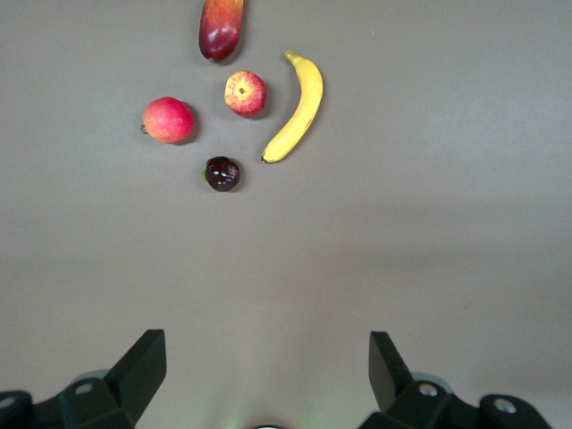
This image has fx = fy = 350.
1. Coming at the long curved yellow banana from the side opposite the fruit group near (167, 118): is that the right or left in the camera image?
right
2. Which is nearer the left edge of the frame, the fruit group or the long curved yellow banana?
the fruit group
